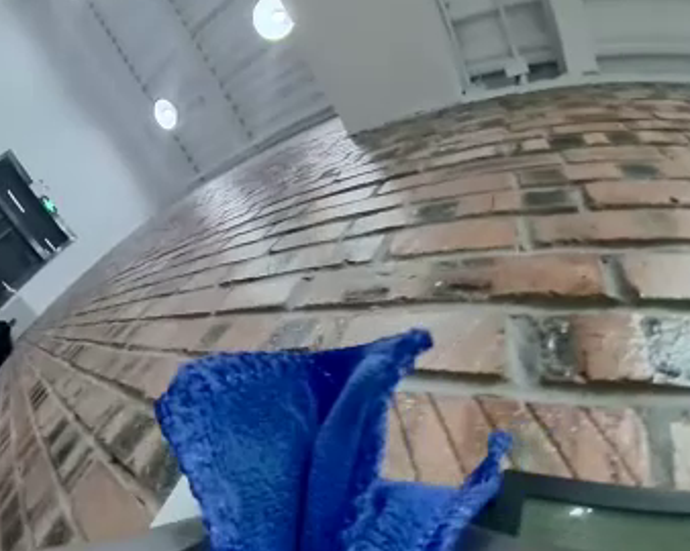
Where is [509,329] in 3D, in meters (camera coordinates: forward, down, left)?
(0.155, 0.026, -0.089)

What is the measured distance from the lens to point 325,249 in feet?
1.141

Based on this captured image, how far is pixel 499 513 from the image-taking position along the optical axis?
7.7cm

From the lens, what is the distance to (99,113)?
3.886m

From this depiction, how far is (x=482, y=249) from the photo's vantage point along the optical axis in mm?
227

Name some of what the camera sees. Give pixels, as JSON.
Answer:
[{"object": "panel", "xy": [629, 543]}, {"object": "cloth", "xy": [307, 490]}]

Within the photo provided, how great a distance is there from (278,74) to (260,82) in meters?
0.284

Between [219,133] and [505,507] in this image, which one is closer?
[505,507]

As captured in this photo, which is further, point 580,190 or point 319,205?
point 319,205

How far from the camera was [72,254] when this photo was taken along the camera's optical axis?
3597mm

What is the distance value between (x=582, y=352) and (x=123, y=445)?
330mm

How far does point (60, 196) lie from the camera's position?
3.556 metres

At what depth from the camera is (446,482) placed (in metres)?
0.101

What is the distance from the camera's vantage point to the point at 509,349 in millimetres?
144

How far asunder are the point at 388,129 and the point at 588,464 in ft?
3.205

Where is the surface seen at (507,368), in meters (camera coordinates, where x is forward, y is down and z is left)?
(0.135, 0.041, -0.079)

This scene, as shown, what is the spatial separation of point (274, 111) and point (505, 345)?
15.817 feet
